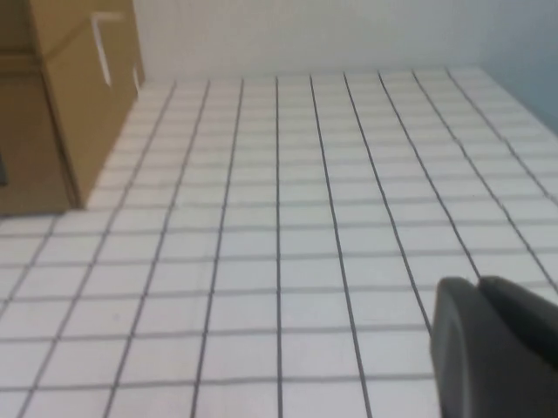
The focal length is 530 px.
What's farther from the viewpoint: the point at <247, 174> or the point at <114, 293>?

The point at <247, 174> sits farther back.

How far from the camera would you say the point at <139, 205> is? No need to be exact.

The camera is 461 millimetres from the point at <139, 205>.

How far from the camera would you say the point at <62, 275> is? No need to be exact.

About 386 millimetres.

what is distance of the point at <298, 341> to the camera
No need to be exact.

About 324 millimetres.

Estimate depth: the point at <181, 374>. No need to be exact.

Looks like 306 millimetres.

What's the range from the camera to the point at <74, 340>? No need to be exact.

Approximately 333 millimetres.

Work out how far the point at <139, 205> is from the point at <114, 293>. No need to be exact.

roughly 114 millimetres

